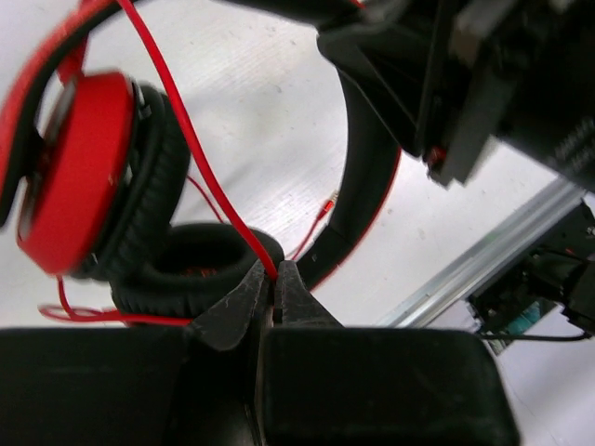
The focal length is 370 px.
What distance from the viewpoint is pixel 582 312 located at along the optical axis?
374mm

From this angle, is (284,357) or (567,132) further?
(567,132)

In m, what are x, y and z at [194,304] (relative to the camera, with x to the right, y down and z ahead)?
(-0.042, 0.034, 0.160)

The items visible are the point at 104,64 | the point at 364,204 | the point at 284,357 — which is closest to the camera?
the point at 284,357

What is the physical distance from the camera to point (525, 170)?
1.470 ft

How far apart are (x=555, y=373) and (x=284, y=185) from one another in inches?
19.59

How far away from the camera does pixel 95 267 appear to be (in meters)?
0.140

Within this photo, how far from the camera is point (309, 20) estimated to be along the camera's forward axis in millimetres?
154

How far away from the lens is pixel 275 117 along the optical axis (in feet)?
1.216

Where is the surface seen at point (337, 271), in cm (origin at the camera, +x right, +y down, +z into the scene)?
(5.5, 5.2, 42.1)

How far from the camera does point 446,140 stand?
13.4cm

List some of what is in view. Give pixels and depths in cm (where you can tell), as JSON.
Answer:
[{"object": "headband", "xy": [367, 177], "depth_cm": 20.1}, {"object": "ear cups", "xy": [85, 167], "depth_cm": 12.0}, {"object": "thin red cord", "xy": [192, 139]}]

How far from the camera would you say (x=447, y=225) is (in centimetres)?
44.0

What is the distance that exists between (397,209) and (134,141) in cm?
34.3

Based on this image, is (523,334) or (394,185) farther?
(523,334)

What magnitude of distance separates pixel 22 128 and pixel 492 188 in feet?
1.527

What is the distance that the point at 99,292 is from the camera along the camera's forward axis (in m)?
0.368

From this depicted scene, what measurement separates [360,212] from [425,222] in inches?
10.02
